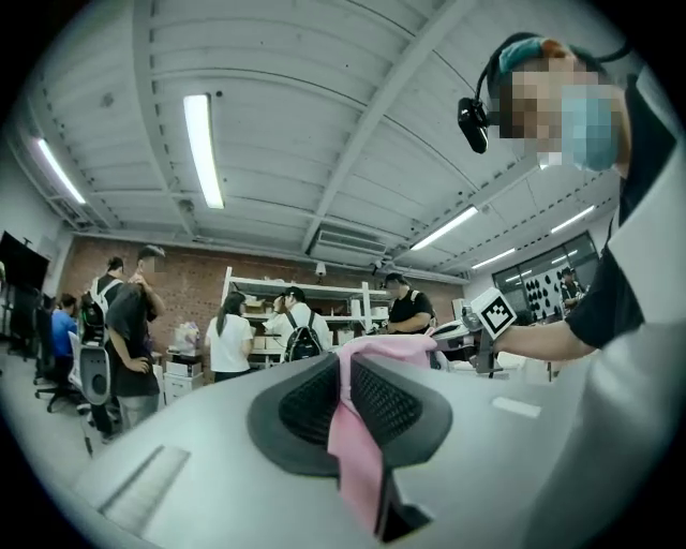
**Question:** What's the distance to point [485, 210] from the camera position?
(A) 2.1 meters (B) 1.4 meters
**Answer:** (A) 2.1 meters

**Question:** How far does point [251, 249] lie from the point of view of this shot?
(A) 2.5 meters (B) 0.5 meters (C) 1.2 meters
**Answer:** (A) 2.5 meters

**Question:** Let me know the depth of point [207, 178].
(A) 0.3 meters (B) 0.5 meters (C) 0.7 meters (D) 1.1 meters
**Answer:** (D) 1.1 meters

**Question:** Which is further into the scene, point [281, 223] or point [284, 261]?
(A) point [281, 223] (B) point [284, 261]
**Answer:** (B) point [284, 261]

